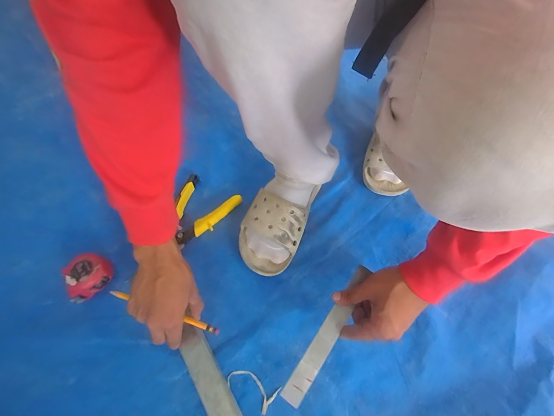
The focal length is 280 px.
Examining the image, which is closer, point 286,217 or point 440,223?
point 440,223

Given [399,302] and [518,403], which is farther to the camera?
[518,403]

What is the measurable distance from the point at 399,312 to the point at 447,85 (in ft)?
0.85

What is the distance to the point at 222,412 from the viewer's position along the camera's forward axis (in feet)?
1.24

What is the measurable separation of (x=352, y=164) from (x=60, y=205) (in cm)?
61.3

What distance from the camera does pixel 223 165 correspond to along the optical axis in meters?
0.61

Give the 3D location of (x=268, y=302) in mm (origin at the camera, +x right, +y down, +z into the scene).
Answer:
(-14, 154, 456)

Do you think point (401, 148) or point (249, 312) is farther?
point (249, 312)

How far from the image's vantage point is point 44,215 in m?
0.57

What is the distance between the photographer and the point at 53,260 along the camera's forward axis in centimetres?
52.2

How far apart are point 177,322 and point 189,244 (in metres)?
0.16

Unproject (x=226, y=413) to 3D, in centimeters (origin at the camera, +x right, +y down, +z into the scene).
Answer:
(-6.7, 27.4, 37.7)

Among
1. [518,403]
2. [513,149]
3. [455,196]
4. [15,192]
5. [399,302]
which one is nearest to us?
[513,149]

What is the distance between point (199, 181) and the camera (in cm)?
59.3

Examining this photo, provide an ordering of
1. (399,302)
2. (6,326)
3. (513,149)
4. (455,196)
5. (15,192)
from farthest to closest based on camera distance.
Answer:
(15,192)
(6,326)
(399,302)
(455,196)
(513,149)

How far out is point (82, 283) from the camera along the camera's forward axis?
17.83 inches

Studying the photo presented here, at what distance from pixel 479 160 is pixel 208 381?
0.42 m

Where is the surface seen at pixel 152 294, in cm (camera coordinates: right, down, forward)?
(-15.9, 11.1, 36.4)

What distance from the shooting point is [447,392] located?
0.38 meters

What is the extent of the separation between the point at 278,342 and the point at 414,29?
0.42 m

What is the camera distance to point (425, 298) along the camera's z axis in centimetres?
31.6

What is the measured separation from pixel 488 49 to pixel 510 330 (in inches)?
17.58

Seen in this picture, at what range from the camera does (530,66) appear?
0.14 meters
